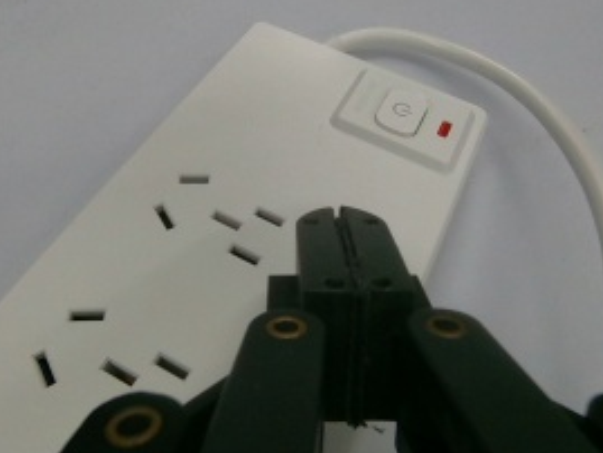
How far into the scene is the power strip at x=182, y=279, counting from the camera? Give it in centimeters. 11.5 cm
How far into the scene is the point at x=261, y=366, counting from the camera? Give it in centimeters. 6.4 cm
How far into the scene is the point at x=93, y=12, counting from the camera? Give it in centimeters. 20.1 cm
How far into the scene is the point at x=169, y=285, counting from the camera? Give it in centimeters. 11.4 cm
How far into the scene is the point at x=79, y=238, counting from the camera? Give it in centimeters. 11.9 cm
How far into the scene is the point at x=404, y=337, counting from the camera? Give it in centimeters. 7.4 cm
